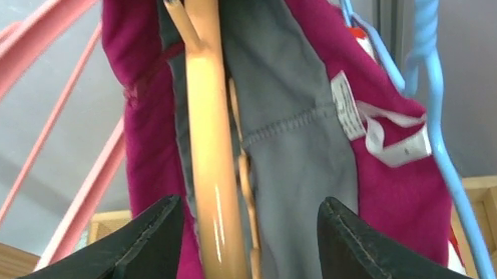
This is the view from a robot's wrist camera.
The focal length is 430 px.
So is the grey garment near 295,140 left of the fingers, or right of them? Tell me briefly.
To reach the grey garment near 295,140, the hand has to go right.
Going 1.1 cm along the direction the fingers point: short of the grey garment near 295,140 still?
yep
